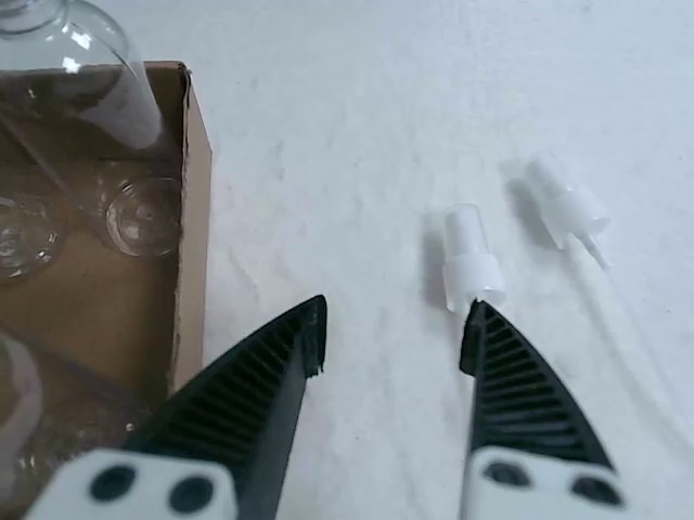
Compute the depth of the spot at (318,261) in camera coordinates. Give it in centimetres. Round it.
21 cm
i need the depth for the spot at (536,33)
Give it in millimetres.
281 mm
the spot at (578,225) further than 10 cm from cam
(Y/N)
Y
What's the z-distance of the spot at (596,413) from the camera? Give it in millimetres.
182 mm
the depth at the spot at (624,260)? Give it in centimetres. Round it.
21 cm
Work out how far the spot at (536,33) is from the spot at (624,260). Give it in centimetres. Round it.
15 cm
